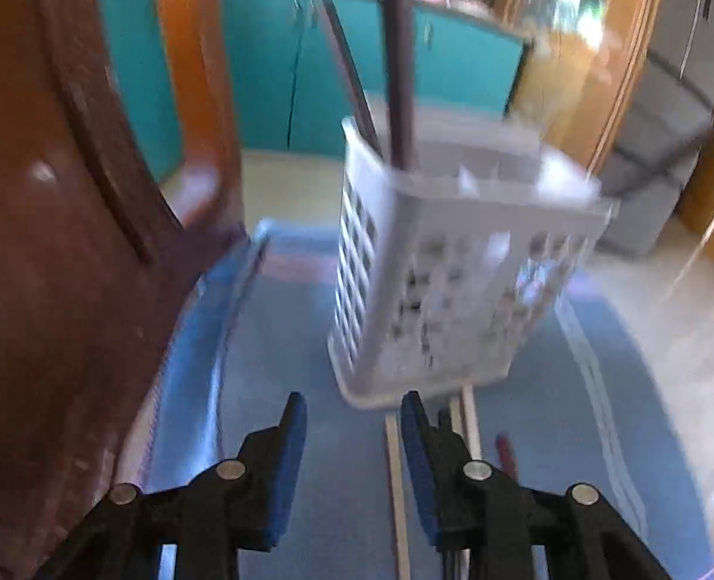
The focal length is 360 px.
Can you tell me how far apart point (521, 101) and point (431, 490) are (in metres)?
1.442

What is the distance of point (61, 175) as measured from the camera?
0.090m

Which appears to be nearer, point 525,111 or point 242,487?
point 242,487

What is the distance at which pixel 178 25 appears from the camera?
0.493 ft

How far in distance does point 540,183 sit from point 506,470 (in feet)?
0.591

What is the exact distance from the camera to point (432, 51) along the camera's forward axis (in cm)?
108.9

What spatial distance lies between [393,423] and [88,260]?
185 millimetres

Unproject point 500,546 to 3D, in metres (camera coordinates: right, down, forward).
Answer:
(0.027, 0.046, 0.050)

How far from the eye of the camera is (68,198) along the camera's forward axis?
0.311ft

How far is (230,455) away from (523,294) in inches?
7.22

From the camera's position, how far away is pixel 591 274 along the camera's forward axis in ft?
4.120

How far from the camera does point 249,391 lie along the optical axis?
0.204 metres

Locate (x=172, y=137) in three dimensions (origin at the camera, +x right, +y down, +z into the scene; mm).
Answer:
(-660, -563, 1113)

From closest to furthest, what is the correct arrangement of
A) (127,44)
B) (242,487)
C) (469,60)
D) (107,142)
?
(242,487) < (107,142) < (127,44) < (469,60)

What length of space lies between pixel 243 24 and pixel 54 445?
1406 mm

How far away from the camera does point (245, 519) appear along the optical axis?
61mm

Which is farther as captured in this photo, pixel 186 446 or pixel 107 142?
pixel 186 446

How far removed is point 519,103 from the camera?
1158 millimetres

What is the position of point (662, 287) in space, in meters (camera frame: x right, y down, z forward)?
(1.580, -0.044, 1.381)

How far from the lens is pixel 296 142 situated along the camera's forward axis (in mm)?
1348

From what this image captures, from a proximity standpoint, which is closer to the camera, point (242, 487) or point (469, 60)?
point (242, 487)

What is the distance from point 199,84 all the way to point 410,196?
15.6 centimetres

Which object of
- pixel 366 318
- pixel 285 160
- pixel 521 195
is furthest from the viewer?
pixel 285 160
